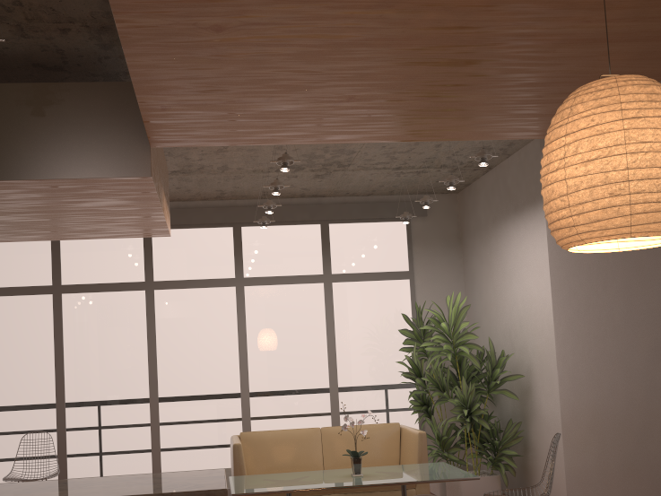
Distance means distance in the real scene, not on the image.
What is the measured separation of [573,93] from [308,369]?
23.2 ft

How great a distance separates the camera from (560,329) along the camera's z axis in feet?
17.2

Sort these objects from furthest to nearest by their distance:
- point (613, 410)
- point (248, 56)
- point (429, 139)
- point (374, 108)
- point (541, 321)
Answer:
1. point (541, 321)
2. point (429, 139)
3. point (613, 410)
4. point (374, 108)
5. point (248, 56)

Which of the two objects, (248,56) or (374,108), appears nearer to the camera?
(248,56)

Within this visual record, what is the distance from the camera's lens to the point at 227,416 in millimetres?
8784

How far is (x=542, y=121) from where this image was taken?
4.66 meters

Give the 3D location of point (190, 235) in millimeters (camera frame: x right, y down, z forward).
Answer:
(-1602, -142, 9030)

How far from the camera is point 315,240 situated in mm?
9232

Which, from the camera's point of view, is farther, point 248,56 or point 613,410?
point 613,410

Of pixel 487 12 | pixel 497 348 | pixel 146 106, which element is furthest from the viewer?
pixel 497 348

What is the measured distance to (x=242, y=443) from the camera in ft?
24.9

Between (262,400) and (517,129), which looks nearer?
(517,129)

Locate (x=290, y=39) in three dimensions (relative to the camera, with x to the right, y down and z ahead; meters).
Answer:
(-0.16, -0.84, 3.26)

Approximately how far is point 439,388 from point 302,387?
72.3 inches

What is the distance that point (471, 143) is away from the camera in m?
7.35

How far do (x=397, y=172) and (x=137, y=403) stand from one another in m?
3.81

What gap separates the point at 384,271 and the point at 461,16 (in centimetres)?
624

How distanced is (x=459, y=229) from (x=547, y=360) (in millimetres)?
2692

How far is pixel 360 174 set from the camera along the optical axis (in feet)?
27.2

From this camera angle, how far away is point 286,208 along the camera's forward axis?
30.2ft

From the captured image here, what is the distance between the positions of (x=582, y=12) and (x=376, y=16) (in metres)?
0.81

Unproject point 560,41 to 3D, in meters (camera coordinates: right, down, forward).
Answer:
(0.98, -0.87, 3.49)

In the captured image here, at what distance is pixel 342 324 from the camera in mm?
9128
